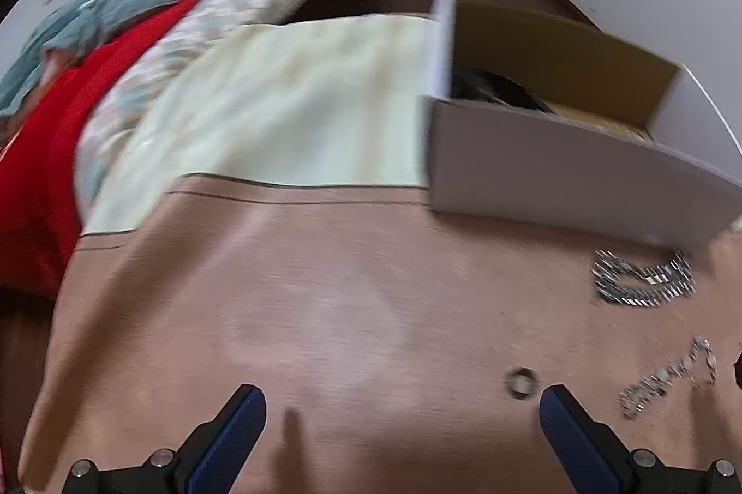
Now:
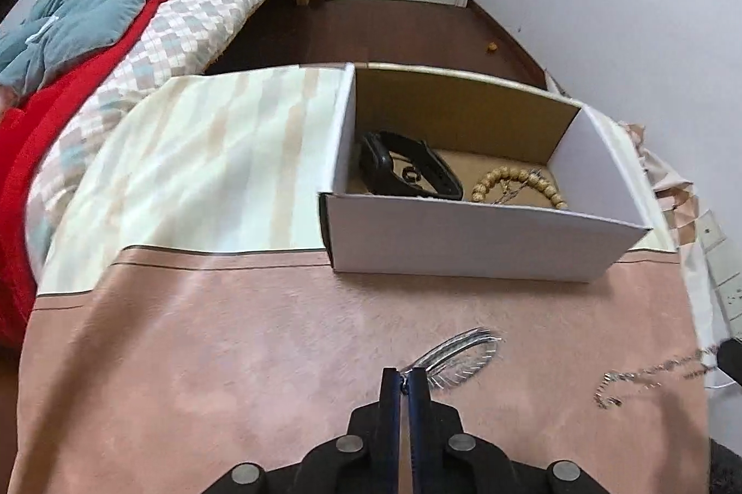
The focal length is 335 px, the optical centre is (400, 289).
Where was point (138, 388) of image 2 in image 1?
[184, 333]
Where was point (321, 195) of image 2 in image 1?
[432, 105]
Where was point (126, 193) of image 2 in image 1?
[190, 129]
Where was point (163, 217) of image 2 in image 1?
[233, 143]
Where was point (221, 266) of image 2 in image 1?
[296, 200]
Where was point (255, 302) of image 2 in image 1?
[334, 239]
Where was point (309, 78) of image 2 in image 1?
[393, 24]
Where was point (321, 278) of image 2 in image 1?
[413, 218]
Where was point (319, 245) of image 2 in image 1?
[413, 181]
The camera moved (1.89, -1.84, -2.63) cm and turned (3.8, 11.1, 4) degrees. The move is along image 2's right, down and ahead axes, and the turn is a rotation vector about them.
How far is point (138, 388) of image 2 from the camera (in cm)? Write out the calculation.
In image 1: (184, 333)
Lens distortion: too large to triangulate
Estimated depth: about 14.6 cm
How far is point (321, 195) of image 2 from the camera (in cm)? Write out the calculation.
In image 1: (432, 105)
Lens distortion: too large to triangulate
Estimated depth: about 13.4 cm
